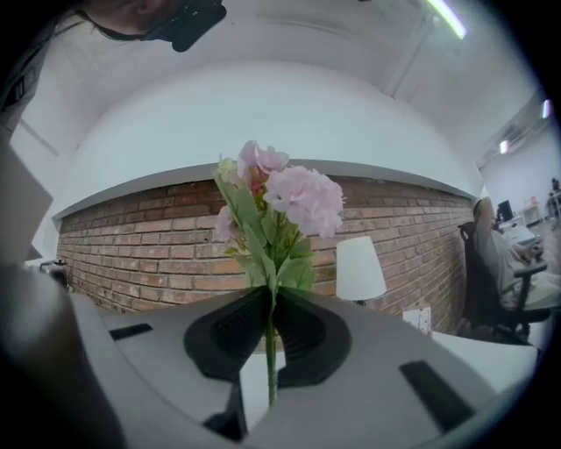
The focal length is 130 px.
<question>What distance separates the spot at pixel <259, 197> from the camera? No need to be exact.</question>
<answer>Roughly 11cm</answer>
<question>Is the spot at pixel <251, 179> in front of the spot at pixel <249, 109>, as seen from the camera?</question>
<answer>Yes</answer>
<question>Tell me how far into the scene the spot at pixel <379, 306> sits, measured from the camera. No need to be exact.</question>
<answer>Roughly 43cm</answer>
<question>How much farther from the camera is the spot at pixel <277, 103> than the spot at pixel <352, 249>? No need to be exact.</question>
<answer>Roughly 19cm</answer>
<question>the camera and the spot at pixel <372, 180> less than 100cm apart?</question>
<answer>Yes</answer>
